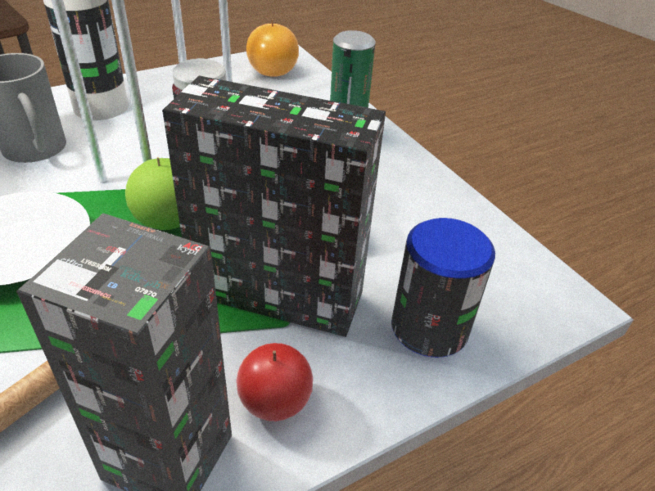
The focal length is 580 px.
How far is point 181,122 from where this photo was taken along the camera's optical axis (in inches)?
17.15

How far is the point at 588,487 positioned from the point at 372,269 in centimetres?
88.9

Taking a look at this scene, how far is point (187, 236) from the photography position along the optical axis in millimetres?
515

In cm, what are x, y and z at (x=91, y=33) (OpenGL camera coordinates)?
(-29.7, 26.7, -73.2)

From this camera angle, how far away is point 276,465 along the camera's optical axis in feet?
1.47

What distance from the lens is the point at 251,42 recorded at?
888 millimetres

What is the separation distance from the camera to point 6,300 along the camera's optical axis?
1.815 feet

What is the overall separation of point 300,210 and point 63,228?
1.016 ft

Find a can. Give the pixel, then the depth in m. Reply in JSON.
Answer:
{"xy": [352, 68], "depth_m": 0.728}

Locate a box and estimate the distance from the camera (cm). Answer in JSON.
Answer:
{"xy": [277, 196], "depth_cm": 45.5}

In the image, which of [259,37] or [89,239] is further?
[259,37]

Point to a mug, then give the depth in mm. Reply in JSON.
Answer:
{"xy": [25, 109], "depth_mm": 657}

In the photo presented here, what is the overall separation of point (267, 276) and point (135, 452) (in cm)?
19.2

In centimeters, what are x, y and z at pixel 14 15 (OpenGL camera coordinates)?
(-90.7, 66.7, -168.8)

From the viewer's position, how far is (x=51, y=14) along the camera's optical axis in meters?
0.72

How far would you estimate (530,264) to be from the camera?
2.072 ft

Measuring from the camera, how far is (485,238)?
0.49 m

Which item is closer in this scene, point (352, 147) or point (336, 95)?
point (352, 147)

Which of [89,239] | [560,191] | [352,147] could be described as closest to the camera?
[89,239]

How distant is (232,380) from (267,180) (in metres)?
0.18
